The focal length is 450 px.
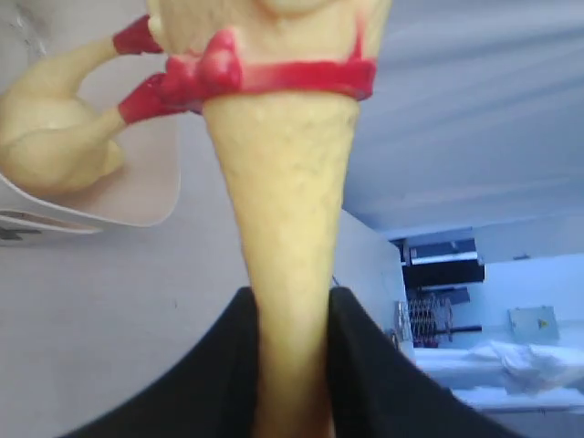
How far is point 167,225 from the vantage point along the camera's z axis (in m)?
0.592

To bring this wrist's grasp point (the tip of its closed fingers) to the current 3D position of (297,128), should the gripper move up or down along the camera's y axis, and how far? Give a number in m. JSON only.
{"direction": "up", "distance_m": 0.045}

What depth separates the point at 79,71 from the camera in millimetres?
296

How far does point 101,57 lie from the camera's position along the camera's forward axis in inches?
11.18

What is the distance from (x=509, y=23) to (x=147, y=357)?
76.8 centimetres

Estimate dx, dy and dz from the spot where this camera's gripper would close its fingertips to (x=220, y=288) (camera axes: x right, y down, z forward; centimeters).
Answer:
(-10.8, 10.4, 55.8)

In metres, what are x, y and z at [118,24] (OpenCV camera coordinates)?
(-0.162, -0.164, 0.426)

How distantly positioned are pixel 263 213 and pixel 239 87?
0.082ft

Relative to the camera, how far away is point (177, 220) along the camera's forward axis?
614mm

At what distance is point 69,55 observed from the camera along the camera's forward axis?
29.3cm

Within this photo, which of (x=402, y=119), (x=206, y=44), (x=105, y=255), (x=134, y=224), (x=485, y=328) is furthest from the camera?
(x=485, y=328)

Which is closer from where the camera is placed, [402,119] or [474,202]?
[402,119]

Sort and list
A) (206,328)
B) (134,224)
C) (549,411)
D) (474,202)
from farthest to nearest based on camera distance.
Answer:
1. (549,411)
2. (474,202)
3. (206,328)
4. (134,224)

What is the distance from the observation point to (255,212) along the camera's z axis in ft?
0.296

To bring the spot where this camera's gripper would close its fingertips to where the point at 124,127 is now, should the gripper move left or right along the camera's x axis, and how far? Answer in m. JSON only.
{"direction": "left", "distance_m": 0.100}

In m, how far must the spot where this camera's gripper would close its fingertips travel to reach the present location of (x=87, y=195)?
0.299

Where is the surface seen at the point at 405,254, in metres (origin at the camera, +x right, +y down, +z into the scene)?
(0.947, 0.458, 3.708)

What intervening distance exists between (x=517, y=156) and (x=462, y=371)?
2.185 metres

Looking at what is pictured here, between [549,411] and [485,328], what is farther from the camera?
[485,328]

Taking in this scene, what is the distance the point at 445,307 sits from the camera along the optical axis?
411.4 centimetres

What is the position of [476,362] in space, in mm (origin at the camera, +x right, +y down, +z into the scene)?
(1229, 1084, 2997)

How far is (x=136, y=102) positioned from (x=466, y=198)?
1536 millimetres

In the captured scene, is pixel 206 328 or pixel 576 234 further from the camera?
pixel 576 234

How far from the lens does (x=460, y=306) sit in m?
4.191

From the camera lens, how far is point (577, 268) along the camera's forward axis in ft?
12.811

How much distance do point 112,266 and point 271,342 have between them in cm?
44.7

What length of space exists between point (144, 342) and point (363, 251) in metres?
1.025
